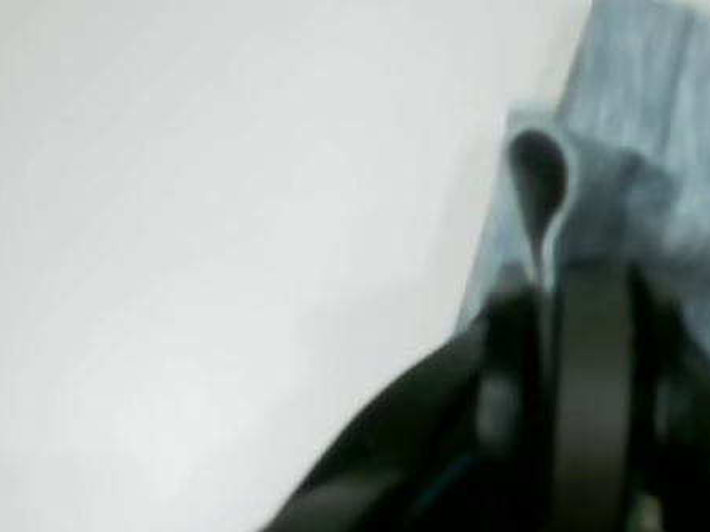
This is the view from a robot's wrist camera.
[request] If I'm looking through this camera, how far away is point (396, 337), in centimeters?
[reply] 18.5 centimeters from the camera.
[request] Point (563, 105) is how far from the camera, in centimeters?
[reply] 17.4 centimeters or so.
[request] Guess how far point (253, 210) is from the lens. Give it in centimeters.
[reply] 19.7 centimeters or so.
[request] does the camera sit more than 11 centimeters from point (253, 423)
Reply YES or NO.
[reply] YES.
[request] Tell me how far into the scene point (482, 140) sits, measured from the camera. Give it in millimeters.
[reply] I'd say 185 millimeters.
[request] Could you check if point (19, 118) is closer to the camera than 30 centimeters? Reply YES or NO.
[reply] YES.
